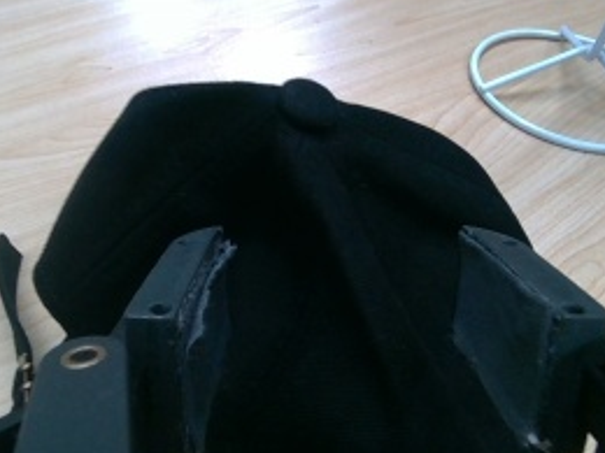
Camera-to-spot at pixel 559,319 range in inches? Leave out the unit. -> 2.8
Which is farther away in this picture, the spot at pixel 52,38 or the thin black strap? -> spot at pixel 52,38
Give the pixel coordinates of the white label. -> No white label in this image
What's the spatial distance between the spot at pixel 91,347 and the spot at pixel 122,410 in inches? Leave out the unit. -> 0.6
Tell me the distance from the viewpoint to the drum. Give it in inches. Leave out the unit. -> Drum not visible
